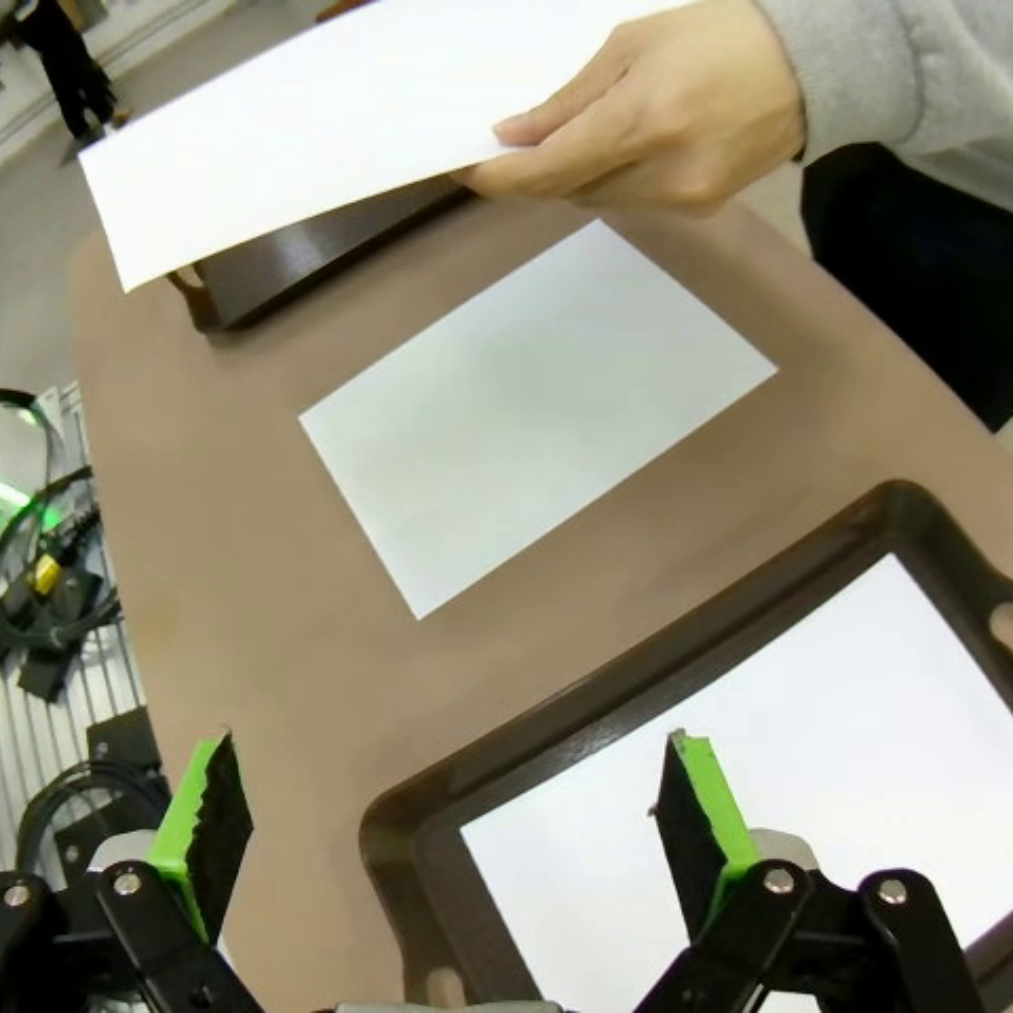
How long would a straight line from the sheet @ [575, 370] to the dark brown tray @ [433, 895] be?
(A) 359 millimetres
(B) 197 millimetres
A

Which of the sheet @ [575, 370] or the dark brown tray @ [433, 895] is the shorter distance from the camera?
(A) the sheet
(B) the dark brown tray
B

